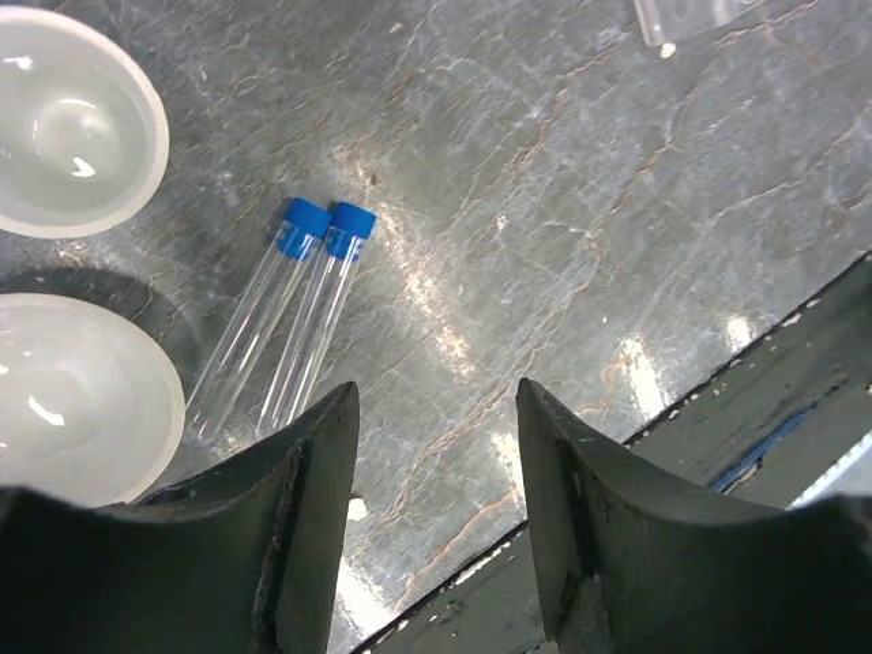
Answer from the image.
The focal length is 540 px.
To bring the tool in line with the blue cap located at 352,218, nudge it left.
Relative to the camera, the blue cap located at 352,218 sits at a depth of one hundred sixty-six millimetres.
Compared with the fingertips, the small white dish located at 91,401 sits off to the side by ninety-six millimetres left.
